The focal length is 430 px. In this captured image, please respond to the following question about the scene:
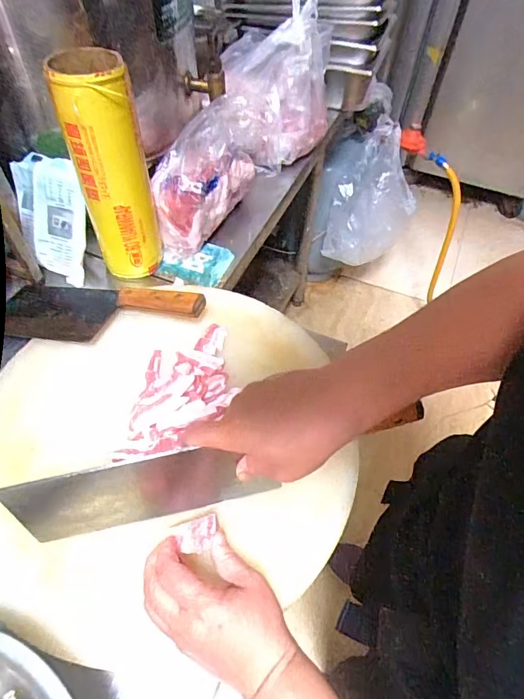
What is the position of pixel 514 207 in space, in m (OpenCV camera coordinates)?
(1.157, -0.648, 1.982)

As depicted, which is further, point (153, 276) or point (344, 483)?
point (153, 276)

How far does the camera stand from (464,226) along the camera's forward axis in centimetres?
203.1

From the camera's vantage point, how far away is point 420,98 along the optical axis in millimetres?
1918

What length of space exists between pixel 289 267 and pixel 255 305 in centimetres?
106.9

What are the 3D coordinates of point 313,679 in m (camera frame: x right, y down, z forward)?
(0.036, 0.230, 0.302)

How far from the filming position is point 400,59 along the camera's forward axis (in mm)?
1686

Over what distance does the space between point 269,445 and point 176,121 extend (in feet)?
2.008

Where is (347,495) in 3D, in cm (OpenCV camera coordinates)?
(8.5, 14.5, 43.0)

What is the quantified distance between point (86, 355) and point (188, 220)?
0.239m

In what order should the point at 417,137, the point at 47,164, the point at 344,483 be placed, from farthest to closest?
the point at 417,137
the point at 47,164
the point at 344,483

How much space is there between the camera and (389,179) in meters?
1.202

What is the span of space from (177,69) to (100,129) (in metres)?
0.244

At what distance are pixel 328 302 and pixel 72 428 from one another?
1.313 metres

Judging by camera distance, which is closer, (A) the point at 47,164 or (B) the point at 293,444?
(B) the point at 293,444

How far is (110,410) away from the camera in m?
0.467

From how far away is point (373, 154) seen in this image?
1.228 meters

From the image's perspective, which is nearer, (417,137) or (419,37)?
(417,137)

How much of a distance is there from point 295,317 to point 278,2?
0.974m

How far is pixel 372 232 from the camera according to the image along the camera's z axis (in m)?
1.295

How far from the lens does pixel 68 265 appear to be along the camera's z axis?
619 millimetres

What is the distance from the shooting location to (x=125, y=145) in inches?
19.91

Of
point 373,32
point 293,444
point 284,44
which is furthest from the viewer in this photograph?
point 373,32
